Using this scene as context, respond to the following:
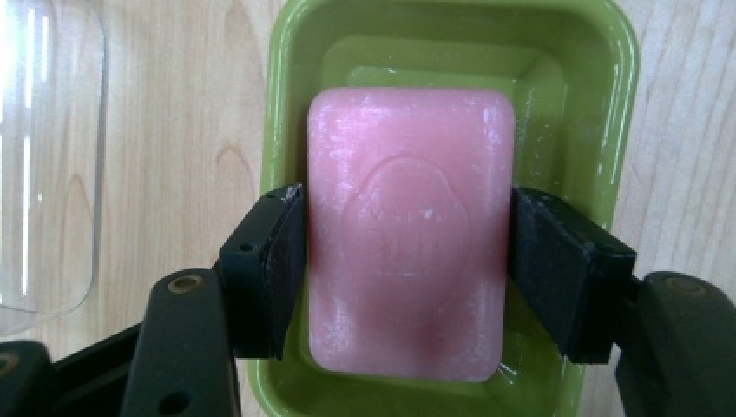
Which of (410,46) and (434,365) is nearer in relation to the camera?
(434,365)

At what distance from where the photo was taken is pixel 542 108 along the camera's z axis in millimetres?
111

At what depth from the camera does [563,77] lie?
10.6cm

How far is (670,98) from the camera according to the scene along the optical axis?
121 mm

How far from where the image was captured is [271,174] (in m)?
0.101

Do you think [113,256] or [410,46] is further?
[113,256]

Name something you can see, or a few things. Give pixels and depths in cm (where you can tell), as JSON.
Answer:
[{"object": "wooden worktop", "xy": [183, 112], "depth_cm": 14.1}, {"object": "dish", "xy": [287, 105], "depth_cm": 10.0}, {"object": "pink soap bar", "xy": [408, 230], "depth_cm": 7.9}, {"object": "clear plastic lid", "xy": [47, 157]}]

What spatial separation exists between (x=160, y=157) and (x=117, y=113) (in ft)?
0.080

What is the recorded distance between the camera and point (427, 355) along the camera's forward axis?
0.083m

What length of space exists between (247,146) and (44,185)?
0.086 meters

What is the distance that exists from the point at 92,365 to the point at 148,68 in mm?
118

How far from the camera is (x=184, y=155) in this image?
0.466 feet

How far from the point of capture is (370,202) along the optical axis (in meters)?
0.080

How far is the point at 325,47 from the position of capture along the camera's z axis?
107mm

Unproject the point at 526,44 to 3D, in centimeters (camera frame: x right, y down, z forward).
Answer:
(4.4, -4.6, 10.5)

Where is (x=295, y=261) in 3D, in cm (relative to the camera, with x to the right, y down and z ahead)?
(-1.6, 1.2, 8.3)

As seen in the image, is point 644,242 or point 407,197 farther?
point 644,242

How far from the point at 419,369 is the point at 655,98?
0.379 feet
